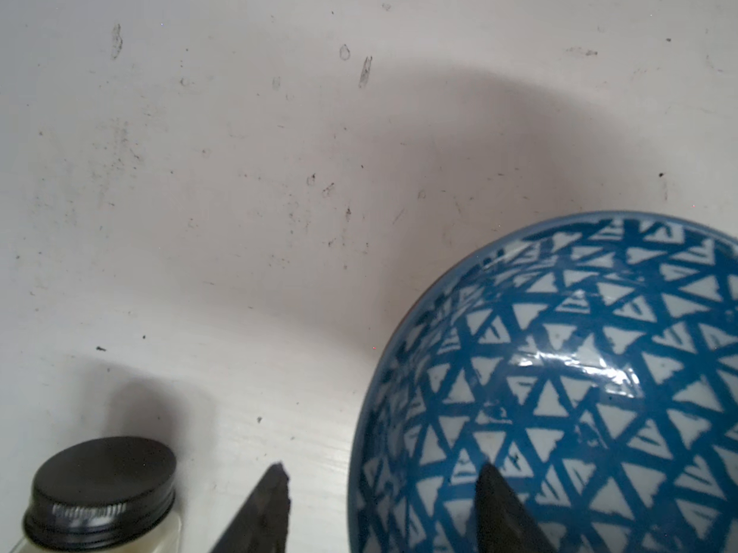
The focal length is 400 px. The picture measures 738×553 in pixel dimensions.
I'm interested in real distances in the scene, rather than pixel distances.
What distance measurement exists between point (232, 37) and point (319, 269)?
91mm

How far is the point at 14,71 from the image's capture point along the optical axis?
15.6 centimetres

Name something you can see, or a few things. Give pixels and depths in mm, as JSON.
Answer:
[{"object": "black-lidded spice jar", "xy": [87, 522], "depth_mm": 129}, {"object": "blue triangle-patterned bowl", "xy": [644, 411], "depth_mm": 126}]

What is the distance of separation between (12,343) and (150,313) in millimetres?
56

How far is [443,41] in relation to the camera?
5.90 inches

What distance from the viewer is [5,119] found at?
158 millimetres

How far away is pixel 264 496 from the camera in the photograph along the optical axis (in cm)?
8.5

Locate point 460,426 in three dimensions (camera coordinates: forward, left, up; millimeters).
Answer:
(131, -29, -44)

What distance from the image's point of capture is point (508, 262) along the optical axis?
9.7cm

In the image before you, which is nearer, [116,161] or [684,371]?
[684,371]

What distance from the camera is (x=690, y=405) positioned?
0.389ft

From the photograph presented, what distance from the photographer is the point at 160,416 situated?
164 mm

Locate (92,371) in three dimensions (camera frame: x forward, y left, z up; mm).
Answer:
(164, 109, -35)

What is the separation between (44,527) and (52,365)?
2.30 inches

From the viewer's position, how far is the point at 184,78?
0.15 metres

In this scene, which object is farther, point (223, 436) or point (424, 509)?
point (223, 436)
